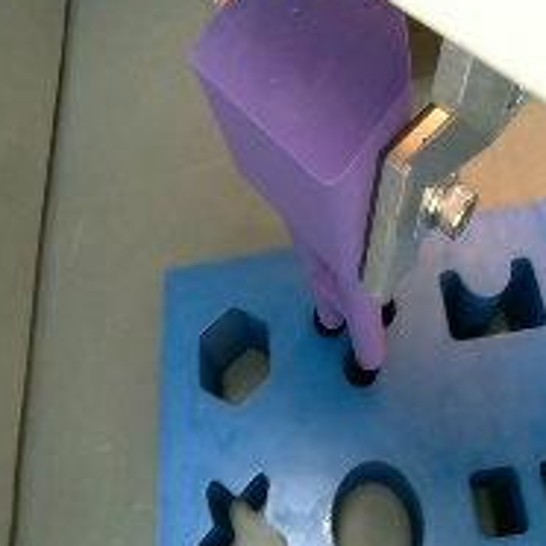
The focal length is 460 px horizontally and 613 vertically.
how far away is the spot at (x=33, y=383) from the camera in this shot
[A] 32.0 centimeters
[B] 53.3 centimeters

[A]

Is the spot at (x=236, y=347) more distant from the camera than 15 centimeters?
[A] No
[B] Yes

[B]

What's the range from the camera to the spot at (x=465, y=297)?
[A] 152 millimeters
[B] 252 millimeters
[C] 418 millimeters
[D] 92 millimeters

[B]

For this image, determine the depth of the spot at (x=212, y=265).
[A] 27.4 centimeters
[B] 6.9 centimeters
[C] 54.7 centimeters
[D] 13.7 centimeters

[A]

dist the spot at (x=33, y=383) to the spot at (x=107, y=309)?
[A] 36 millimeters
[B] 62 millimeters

[B]

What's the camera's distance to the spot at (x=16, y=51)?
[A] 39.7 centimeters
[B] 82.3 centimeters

[A]

